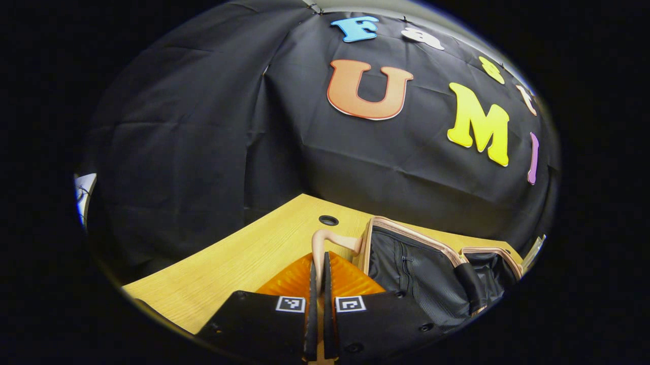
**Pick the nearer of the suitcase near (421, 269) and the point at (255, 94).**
That's the suitcase near (421, 269).

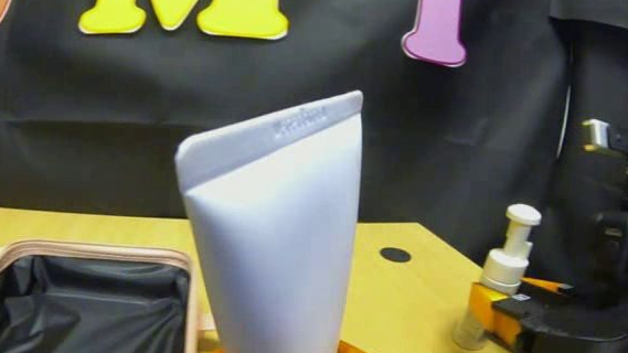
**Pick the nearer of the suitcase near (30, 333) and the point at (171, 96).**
That's the suitcase near (30, 333).

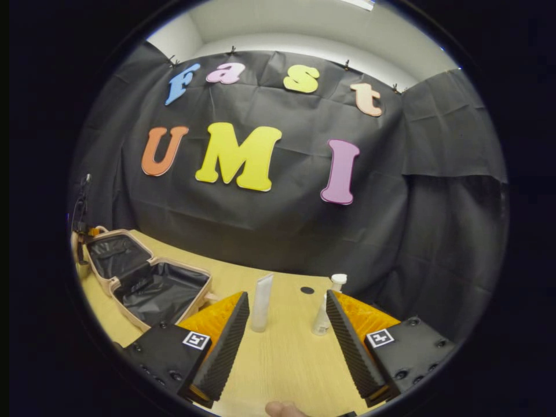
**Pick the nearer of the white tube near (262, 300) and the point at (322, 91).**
That's the white tube near (262, 300).

